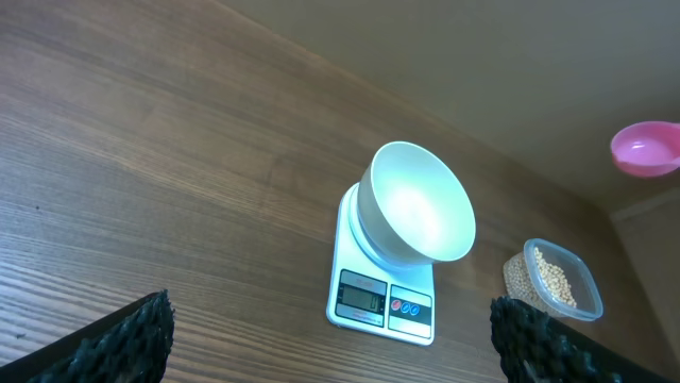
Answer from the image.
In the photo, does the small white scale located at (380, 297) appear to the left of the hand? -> nope
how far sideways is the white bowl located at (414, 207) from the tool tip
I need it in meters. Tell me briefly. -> Estimate: 0.107 metres to the right.
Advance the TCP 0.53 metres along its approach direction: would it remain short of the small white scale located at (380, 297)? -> nope
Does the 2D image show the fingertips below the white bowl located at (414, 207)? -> Yep.
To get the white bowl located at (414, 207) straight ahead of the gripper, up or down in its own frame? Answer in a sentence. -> In the gripper's own frame, the vertical direction toward the white bowl located at (414, 207) is down.
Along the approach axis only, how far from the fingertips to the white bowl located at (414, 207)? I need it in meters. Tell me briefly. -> 0.370 metres ahead.
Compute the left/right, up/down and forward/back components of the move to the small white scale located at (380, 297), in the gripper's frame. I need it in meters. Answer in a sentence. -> Shift 0.049 metres to the right, 0.229 metres down and 0.252 metres forward.
